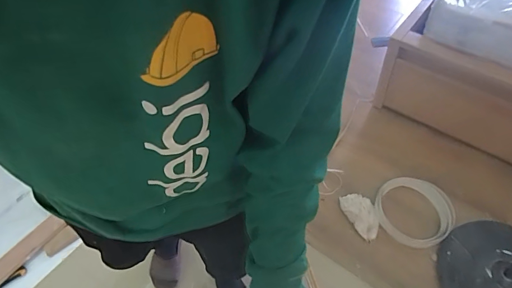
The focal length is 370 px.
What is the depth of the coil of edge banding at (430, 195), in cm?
131.6
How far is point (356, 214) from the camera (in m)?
1.320
